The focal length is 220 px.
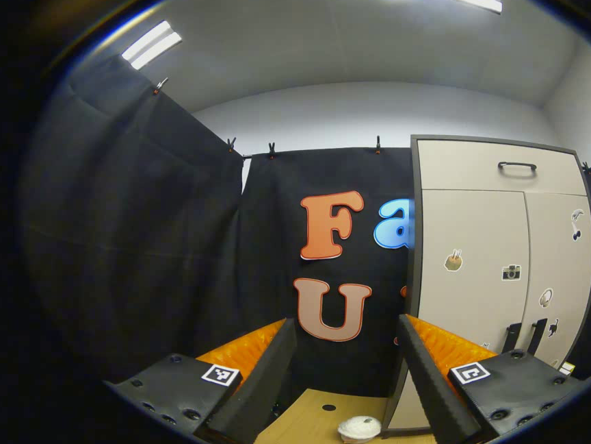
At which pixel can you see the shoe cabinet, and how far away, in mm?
(501, 242), 330 mm

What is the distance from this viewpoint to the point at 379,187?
87.5 cm

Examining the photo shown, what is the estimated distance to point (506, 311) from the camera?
295 millimetres

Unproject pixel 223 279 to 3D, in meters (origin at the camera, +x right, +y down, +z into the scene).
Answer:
(-0.297, 0.256, 0.818)

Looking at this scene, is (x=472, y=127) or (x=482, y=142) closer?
(x=482, y=142)

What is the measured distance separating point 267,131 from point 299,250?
5.440ft

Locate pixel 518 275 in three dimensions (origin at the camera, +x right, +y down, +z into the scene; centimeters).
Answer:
(50.3, 15.4, 29.5)

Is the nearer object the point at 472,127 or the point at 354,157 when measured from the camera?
the point at 354,157

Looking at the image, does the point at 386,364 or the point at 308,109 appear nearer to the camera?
the point at 386,364

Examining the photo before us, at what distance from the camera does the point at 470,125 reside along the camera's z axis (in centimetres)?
136.5

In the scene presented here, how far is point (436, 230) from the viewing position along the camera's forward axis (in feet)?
1.317

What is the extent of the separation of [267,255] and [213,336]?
0.470 meters

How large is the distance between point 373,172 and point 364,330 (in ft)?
2.549

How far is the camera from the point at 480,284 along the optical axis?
340mm

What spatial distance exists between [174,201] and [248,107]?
2140 mm

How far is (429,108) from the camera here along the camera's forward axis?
153.4 cm

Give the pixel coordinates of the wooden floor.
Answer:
(309,428)

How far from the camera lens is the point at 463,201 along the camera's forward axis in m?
0.383

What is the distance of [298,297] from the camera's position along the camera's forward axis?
2.890 feet
